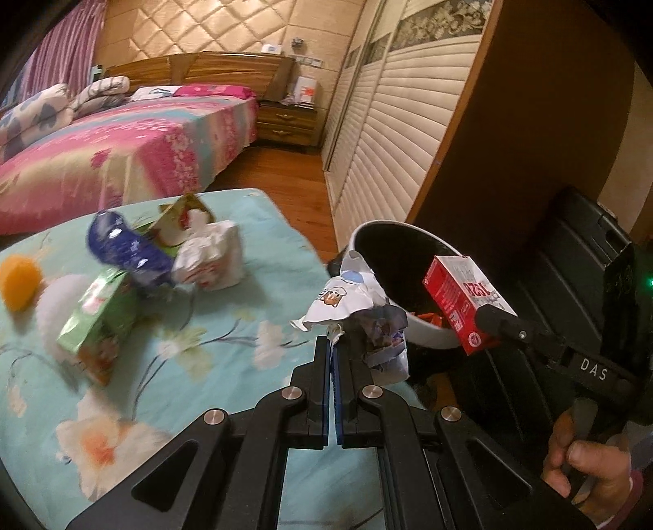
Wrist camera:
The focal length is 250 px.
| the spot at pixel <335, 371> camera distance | 9.7 centimetres |
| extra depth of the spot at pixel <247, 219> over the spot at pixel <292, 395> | 26.0 centimetres |
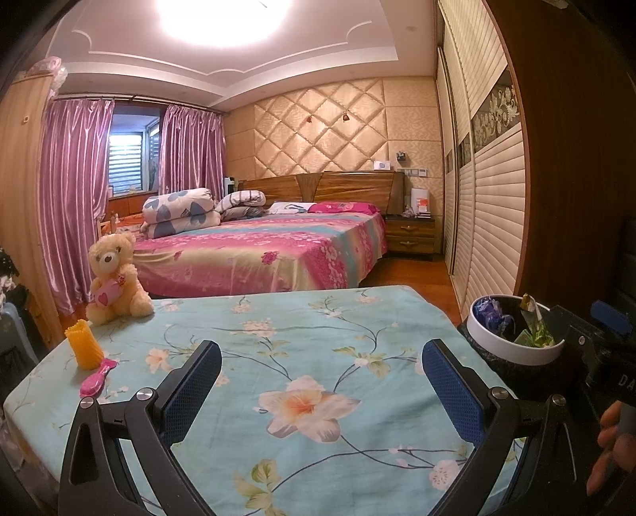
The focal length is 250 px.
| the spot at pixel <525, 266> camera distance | 45.6 centimetres |
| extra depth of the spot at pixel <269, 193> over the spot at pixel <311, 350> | 261.0 centimetres |
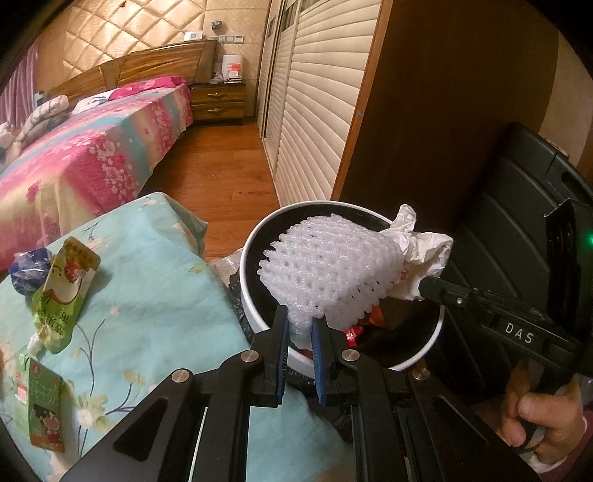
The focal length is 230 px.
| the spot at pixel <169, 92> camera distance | 109.6 centimetres |
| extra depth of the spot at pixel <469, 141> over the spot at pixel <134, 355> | 15.7 centimetres |
